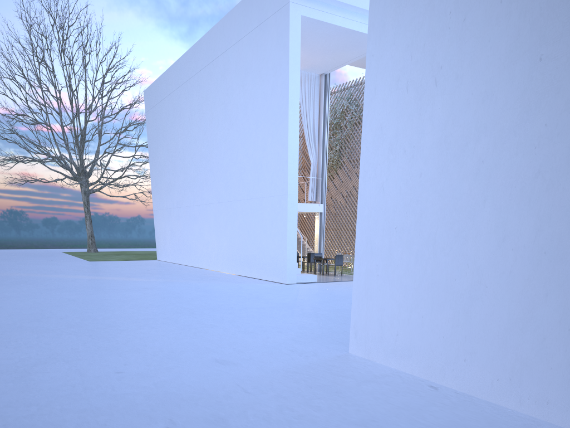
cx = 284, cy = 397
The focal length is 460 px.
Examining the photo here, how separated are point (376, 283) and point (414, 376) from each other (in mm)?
665

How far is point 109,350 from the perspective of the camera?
334 centimetres

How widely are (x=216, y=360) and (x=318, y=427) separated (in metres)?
1.29

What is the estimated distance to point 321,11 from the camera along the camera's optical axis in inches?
262

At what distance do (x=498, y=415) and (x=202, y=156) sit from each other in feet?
31.6

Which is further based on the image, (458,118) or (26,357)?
(26,357)

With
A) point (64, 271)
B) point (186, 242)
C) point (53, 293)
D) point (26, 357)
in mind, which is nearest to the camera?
point (26, 357)

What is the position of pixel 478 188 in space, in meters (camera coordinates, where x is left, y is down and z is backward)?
(-0.95, -1.03, -2.25)

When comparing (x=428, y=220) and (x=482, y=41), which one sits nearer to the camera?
(x=482, y=41)

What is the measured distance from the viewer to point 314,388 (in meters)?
2.58

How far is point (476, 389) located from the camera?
2.46 meters

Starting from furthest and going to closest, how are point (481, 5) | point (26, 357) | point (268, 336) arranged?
1. point (268, 336)
2. point (26, 357)
3. point (481, 5)

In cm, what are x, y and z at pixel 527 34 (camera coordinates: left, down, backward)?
(-103, -154, -194)

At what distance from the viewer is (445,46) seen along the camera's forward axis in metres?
2.28

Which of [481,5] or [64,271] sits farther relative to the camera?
[64,271]

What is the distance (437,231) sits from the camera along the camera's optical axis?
250 centimetres

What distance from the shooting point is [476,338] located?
7.90ft

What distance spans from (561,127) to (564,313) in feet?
2.48

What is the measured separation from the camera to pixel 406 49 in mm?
2483

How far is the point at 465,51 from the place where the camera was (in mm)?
2195

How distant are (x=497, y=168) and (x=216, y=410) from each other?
1758 mm

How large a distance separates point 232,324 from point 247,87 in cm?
565

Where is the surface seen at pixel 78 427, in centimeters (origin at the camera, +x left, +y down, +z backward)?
(92, 13, -204)
